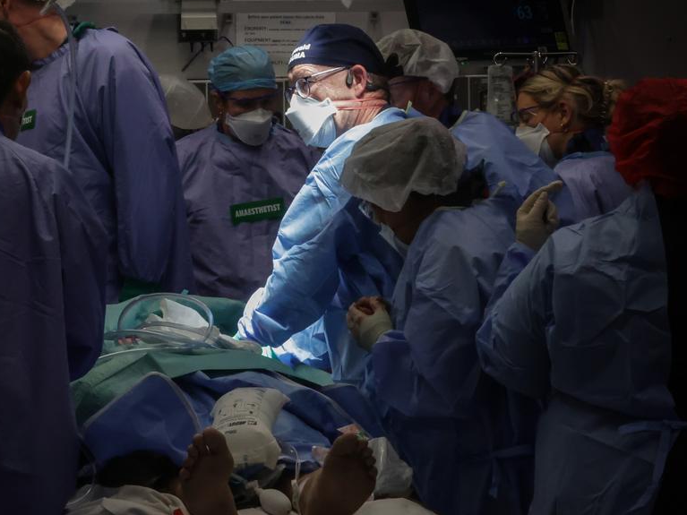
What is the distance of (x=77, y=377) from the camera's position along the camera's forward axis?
2.59 m

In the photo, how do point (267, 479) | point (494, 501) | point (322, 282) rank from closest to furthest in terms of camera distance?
point (267, 479) → point (494, 501) → point (322, 282)

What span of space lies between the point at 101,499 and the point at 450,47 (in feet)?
10.9

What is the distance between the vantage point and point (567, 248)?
2.39 m

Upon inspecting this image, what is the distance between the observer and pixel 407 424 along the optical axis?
9.69 ft

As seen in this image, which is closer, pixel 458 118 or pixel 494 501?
pixel 494 501

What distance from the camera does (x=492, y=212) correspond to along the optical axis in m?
2.99

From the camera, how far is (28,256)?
2.37 metres

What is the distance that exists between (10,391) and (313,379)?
0.98 meters

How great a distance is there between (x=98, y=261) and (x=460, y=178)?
1.01 meters

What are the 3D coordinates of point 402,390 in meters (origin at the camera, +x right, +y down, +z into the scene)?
(0.14, 0.32, 2.85)

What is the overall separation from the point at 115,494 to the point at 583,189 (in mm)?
1855

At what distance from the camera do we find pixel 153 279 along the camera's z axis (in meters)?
3.68

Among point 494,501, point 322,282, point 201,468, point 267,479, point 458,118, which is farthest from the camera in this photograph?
point 458,118

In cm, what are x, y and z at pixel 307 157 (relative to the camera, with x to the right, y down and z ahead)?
(-14, -39, 455)

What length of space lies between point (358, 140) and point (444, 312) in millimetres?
754

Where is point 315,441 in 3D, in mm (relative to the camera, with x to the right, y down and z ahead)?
(-64, 424, 2701)

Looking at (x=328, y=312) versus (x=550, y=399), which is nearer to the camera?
(x=550, y=399)

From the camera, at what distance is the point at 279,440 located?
8.56ft

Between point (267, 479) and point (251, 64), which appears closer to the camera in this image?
point (267, 479)

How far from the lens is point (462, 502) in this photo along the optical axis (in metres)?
2.91

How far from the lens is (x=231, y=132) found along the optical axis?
4455 mm

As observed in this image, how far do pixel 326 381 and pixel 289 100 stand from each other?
46.4 inches
